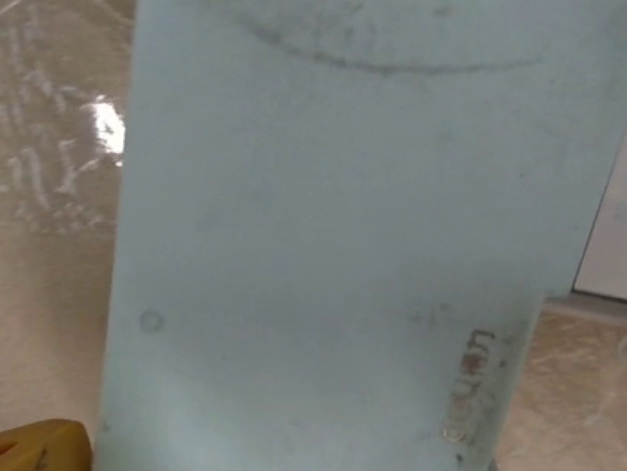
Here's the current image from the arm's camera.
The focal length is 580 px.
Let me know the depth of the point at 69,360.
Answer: Roughly 4.5 in
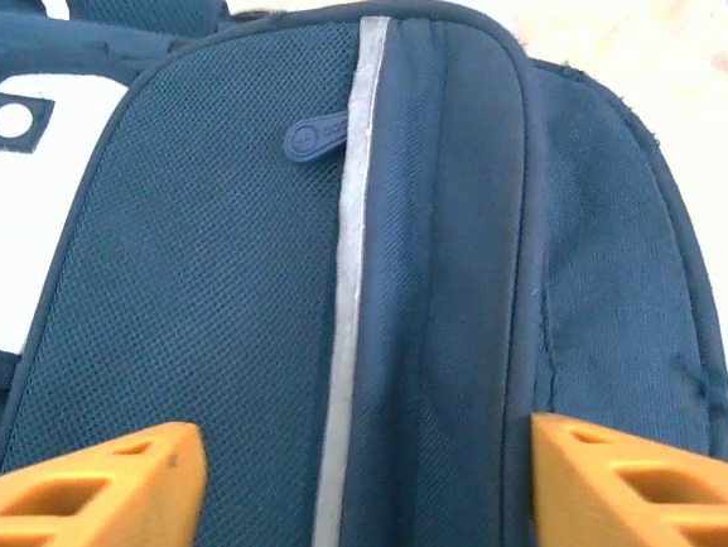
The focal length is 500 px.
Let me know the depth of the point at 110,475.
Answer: Roughly 2.8 in
